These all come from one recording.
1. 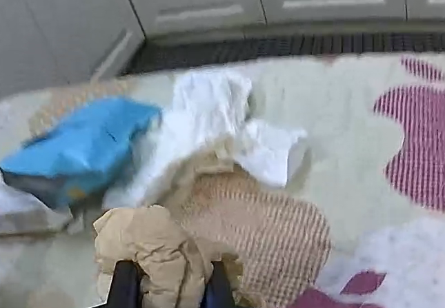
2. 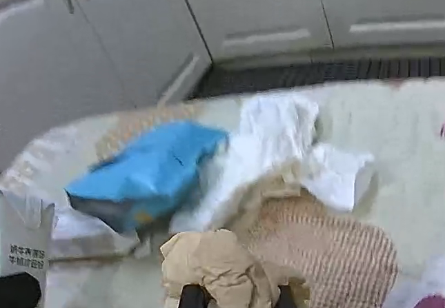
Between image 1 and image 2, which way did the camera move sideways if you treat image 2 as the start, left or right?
right
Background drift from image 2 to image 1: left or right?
left
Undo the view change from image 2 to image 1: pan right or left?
left
